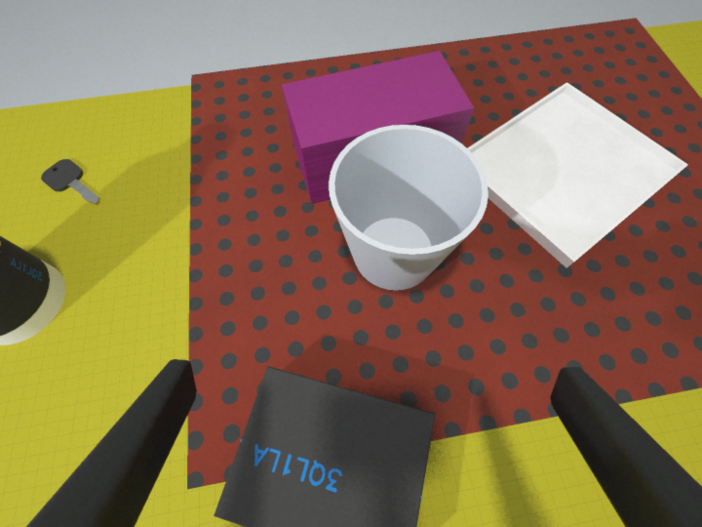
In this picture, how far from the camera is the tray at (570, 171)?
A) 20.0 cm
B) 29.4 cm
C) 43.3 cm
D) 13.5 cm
B)
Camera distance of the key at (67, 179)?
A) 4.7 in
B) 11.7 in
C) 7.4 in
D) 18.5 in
B)
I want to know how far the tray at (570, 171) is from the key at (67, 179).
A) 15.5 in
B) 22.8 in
A)
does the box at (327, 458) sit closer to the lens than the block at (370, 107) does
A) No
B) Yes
B)
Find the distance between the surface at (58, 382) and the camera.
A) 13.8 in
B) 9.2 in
B)
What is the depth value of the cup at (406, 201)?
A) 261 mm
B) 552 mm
A)
